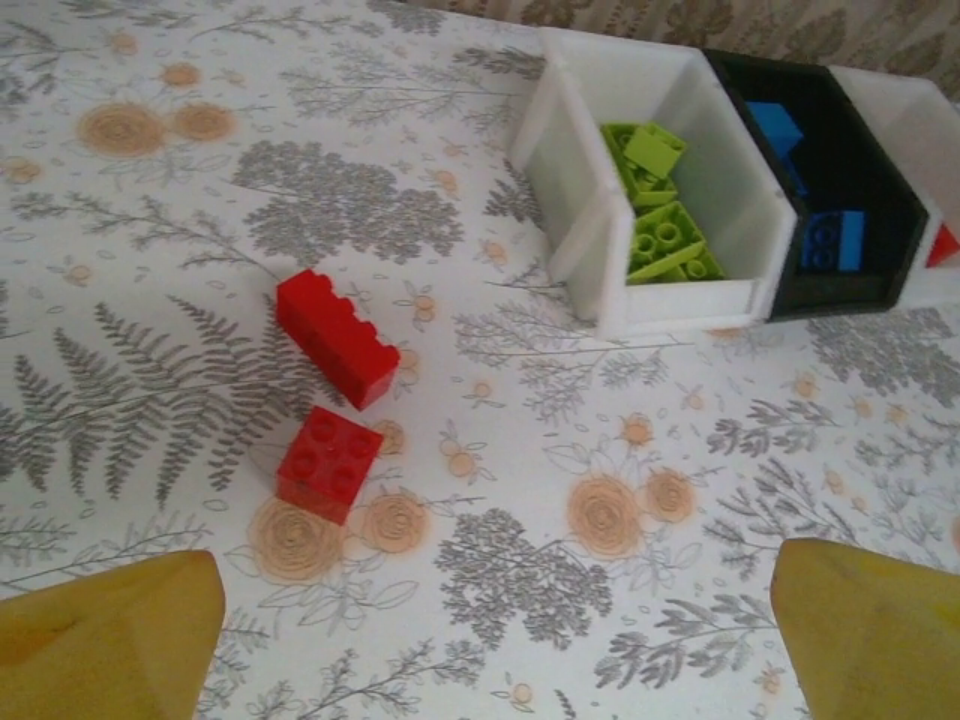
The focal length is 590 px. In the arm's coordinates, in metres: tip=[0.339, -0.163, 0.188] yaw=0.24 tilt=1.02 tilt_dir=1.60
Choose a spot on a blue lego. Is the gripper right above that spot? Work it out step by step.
Blue lego: pixel (771, 116)
Spot straight below the gripper: (361, 654)
Error right in the picture ≈ 0.236 m
Error up in the picture ≈ 0.325 m
Picture right, in the arm's axes = (cos(yaw), sin(yaw)) = (cos(0.24), sin(0.24)) = (0.971, 0.238)
Picture up, in the arm's axes = (-sin(yaw), cos(yaw)) = (-0.238, 0.971)
Move = error right × picture right + error up × picture up = 0.236 × (0.971, 0.238) + 0.325 × (-0.238, 0.971) = (0.152, 0.372) m
Target = tip + move = (0.339, -0.163) + (0.152, 0.372) = (0.491, 0.209) m
Length of the move = √(0.152² + 0.372²) = 0.402 m
Lined up (within 0.02 m)? 0.402 ≥ 0.02, so no
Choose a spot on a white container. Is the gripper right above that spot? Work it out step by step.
White container: pixel (602, 78)
Spot straight below the gripper: (361, 654)
Error right in the picture ≈ 0.111 m
Error up in the picture ≈ 0.324 m
Picture right, in the arm's axes = (cos(yaw), sin(yaw)) = (cos(0.24), sin(0.24)) = (0.971, 0.238)
Picture up, in the arm's axes = (-sin(yaw), cos(yaw)) = (-0.238, 0.971)
Move = error right × picture right + error up × picture up = 0.111 × (0.971, 0.238) + 0.324 × (-0.238, 0.971) = (0.031, 0.341) m
Target = tip + move = (0.339, -0.163) + (0.031, 0.341) = (0.370, 0.178) m
Length of the move = √(0.031² + 0.341²) = 0.342 m
Lined up (within 0.02 m)? 0.342 ≥ 0.02, so no
